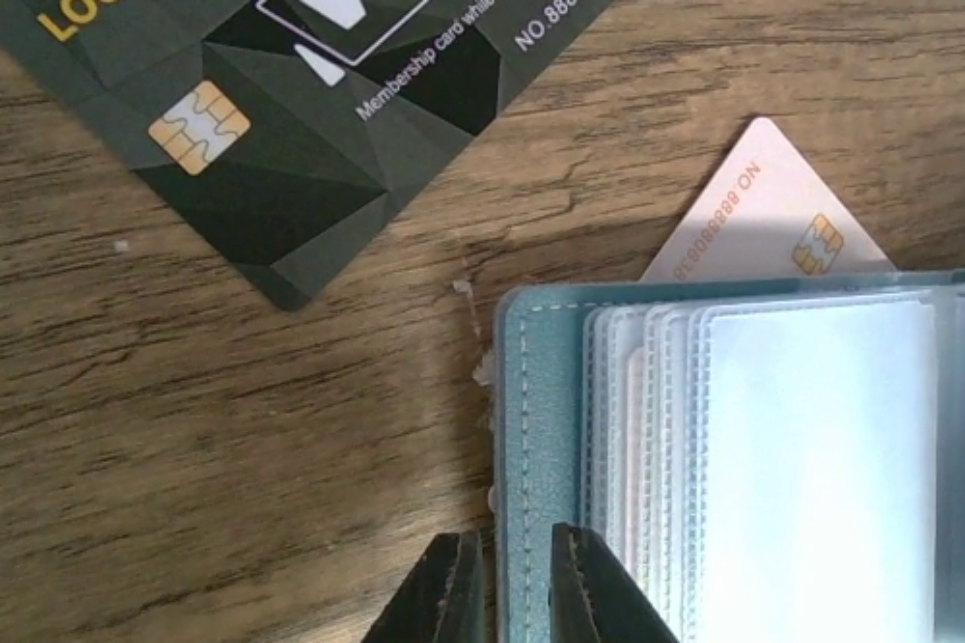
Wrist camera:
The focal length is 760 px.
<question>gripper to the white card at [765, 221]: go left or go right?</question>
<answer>Should be right.</answer>
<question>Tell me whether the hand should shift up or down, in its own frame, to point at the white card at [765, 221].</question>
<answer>It's up.</answer>
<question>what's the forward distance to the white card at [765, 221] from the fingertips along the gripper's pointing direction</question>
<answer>Roughly 6.1 cm ahead of the tips.</answer>
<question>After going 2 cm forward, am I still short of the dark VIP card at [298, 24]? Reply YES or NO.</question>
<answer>YES</answer>
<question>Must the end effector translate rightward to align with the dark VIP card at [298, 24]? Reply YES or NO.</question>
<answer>NO</answer>
